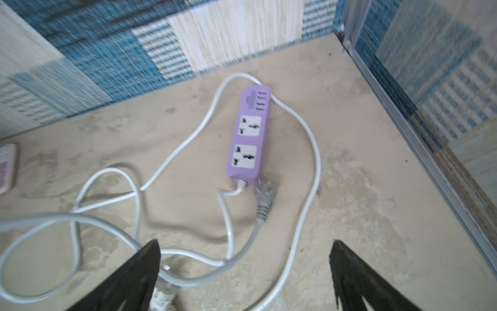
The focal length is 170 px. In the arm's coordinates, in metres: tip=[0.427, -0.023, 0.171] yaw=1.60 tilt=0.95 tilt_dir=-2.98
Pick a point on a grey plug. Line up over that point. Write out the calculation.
Grey plug: at (266, 188)
Where the gripper would land: (268, 251)
Offset right in the picture ≈ 0.002 m
Offset up in the picture ≈ 0.080 m
Picture right, in the arm's axes = (cos(yaw), sin(yaw)) = (cos(1.60), sin(1.60)) = (-0.029, 1.000)
Picture up, in the arm's axes = (-sin(yaw), cos(yaw)) = (-1.000, -0.029)
Move = offset right · picture right + offset up · picture up = 0.002 · (-0.029, 1.000) + 0.080 · (-1.000, -0.029) = (-0.080, 0.000) m
New position = tip + move = (0.427, -0.023) + (-0.080, 0.000) = (0.347, -0.023) m
Length of the move = √((-0.080)² + 0.000²) = 0.080 m
Lined up before moving (within 0.02 m)? 0.080 ≥ 0.02, so no
